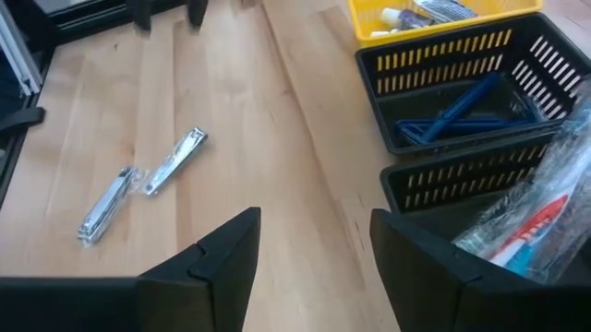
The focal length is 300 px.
The photo places pixel (216, 42) at a depth of 40 centimetres.
In this image, the depth of pixel (29, 118) is roughly 37 centimetres.
Of pixel (541, 28) and pixel (589, 250), the one nearer the lens is pixel (589, 250).
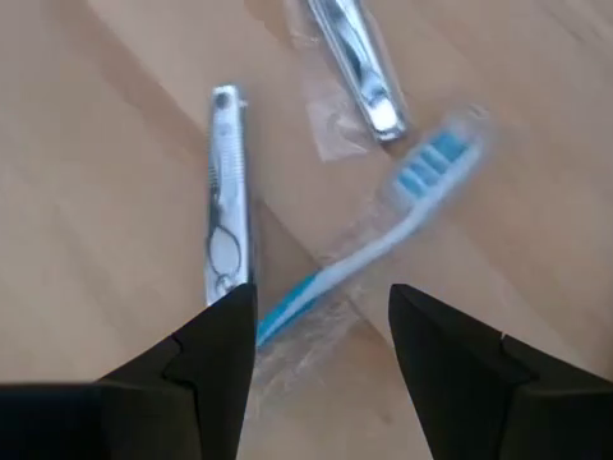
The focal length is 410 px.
The photo places pixel (561, 395) at a depth of 5 centimetres.
In this image, the depth of pixel (505, 326) is roughly 15 centimetres.
Of pixel (101, 426) and pixel (210, 406), the one nearer the lens is pixel (101, 426).
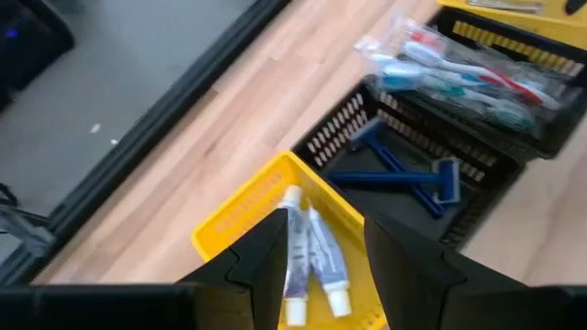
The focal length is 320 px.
The photo places pixel (345, 37) at a depth of 40 centimetres.
In this image, the depth of pixel (29, 241) is roughly 33 centimetres.
Of pixel (313, 188) and pixel (106, 186), the one nearer the lens is pixel (313, 188).
